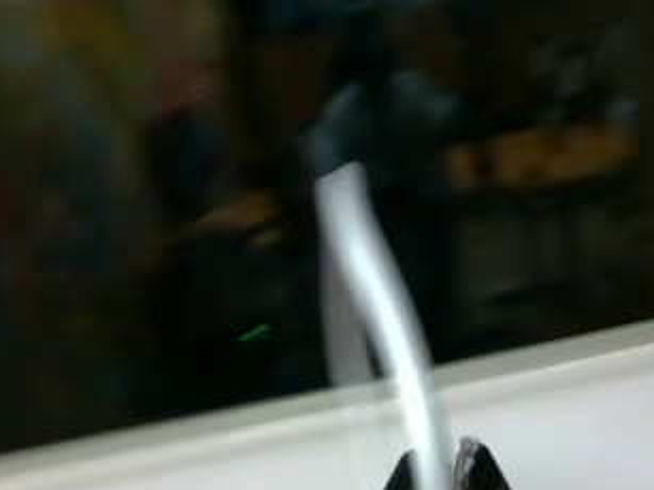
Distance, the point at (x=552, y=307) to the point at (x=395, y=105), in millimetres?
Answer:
~261 mm
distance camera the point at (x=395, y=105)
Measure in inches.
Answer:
Estimated at 25.1 in.
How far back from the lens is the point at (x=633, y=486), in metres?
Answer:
The point at (x=633, y=486) sits about 0.690 m away.
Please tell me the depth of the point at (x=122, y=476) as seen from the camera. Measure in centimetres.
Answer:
Somewhere near 71.1 cm.
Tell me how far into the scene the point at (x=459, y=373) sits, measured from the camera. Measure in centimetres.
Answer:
The depth is 68.6 cm.
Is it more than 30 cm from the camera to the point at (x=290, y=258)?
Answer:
yes
